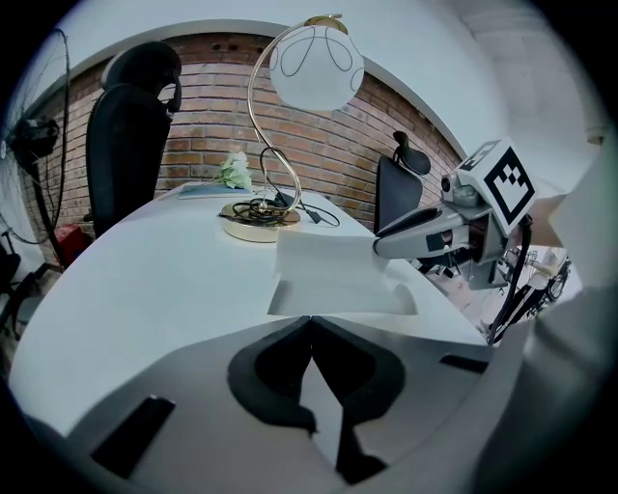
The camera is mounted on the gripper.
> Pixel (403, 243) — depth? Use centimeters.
About 12.7cm.
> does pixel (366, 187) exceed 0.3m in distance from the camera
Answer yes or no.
yes
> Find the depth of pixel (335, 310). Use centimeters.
Roughly 14.5cm from the viewpoint.
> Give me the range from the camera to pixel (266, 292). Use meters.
The depth is 0.141m.
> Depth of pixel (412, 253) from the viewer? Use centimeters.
Close to 12.5cm.
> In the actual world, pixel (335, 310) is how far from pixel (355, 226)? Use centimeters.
My estimate is 29.1cm.
